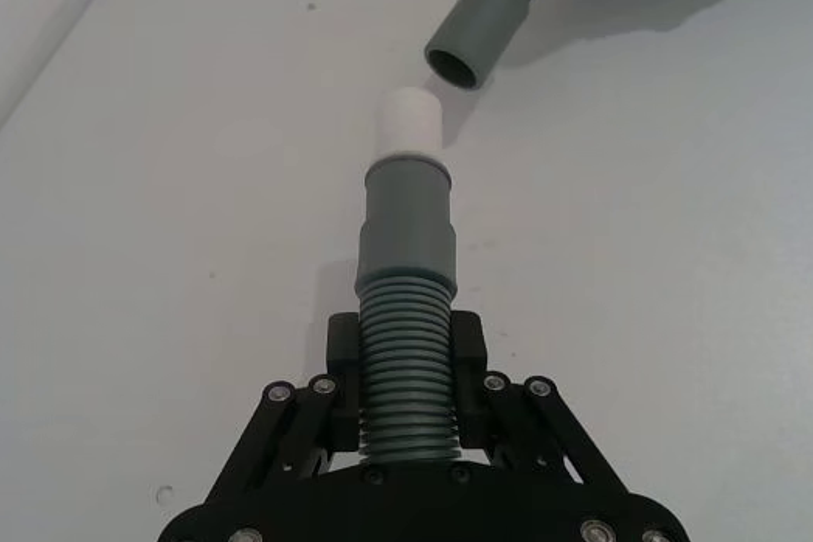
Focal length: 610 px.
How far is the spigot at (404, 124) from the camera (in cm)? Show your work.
Actual span ≈ 1.8 cm
Endpoints: (377, 124), (441, 124)
Span in pixels = 441 - 377 = 64 px
Distance = focal length * actual span / span in pixels = 610 * 1.8 / 64 = 17.2 cm
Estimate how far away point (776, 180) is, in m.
0.230
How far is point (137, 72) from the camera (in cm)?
30.8
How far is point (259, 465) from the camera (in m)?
0.116
